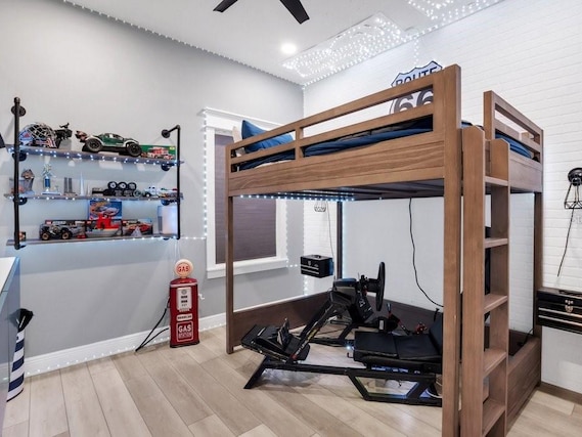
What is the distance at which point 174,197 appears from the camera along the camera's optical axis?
2.83 m

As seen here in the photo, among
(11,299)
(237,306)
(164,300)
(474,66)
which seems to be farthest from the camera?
(237,306)

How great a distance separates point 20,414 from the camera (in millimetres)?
1910

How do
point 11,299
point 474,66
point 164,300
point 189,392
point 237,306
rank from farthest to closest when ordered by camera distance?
point 237,306 > point 164,300 > point 474,66 > point 189,392 > point 11,299

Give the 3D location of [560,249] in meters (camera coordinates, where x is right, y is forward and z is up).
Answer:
(1.81, 2.07, -0.21)

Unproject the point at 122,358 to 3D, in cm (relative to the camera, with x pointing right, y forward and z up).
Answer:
(-135, 261, -112)

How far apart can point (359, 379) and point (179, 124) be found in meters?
2.66

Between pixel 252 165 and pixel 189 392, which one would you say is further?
pixel 252 165

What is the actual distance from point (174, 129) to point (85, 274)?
140 centimetres

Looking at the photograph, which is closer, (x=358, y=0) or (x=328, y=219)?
(x=358, y=0)

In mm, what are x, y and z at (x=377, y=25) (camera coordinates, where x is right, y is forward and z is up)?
(760, 2747, 1685)

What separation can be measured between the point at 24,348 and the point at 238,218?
2.08 metres

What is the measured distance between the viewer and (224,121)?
3331mm

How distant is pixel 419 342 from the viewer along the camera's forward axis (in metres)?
2.15

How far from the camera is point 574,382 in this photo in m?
2.00

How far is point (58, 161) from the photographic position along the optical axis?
2461 mm

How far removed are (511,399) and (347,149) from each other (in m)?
1.66

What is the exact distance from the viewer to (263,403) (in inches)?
76.7

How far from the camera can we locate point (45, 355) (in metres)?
2.41

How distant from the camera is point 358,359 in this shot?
2.05 meters

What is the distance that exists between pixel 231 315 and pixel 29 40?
2.51 meters

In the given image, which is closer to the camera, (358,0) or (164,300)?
(358,0)

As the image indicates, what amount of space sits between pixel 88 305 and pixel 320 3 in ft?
9.88
